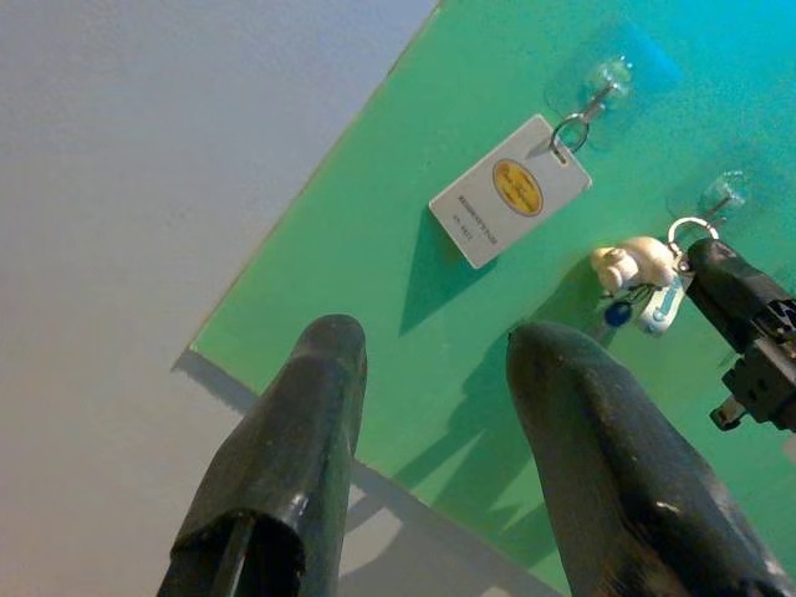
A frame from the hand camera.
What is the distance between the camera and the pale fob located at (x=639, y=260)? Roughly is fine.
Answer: Somewhere near 0.27 meters.
